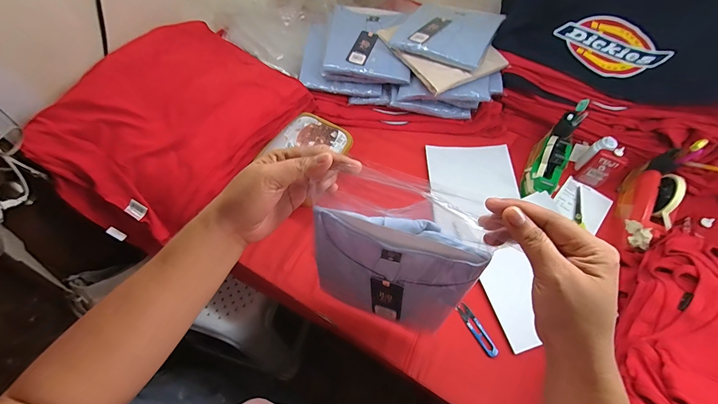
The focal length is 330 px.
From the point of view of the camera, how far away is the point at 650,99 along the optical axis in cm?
69.6

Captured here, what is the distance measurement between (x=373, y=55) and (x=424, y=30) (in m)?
0.129

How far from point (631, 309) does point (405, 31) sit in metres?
0.712

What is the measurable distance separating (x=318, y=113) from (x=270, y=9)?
0.462 m

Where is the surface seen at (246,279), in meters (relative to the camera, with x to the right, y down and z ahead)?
(-0.297, 0.204, 0.857)

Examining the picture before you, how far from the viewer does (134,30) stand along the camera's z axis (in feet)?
2.527

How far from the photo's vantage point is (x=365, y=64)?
779 mm

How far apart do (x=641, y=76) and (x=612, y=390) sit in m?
0.760

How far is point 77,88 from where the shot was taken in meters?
0.669

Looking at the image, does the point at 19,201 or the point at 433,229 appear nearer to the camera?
the point at 433,229

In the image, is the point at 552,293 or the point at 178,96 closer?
the point at 552,293

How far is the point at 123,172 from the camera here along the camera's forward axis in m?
0.632

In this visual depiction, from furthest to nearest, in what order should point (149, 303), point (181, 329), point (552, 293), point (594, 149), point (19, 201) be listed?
1. point (594, 149)
2. point (19, 201)
3. point (181, 329)
4. point (149, 303)
5. point (552, 293)

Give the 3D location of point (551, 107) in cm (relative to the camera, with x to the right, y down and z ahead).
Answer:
(45.0, -22.1, 76.1)

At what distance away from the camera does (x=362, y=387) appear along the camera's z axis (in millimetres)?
1327

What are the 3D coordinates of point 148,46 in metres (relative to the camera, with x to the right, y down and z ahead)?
(-0.475, -0.349, 0.733)

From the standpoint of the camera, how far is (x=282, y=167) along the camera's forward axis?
0.308 m

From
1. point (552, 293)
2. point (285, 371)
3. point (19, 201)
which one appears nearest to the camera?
point (552, 293)

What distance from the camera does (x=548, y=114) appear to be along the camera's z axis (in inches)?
29.71

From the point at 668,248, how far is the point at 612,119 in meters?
0.321

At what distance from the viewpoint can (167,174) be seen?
2.146 ft

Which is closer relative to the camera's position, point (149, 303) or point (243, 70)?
point (149, 303)

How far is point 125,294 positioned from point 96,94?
1.849 feet
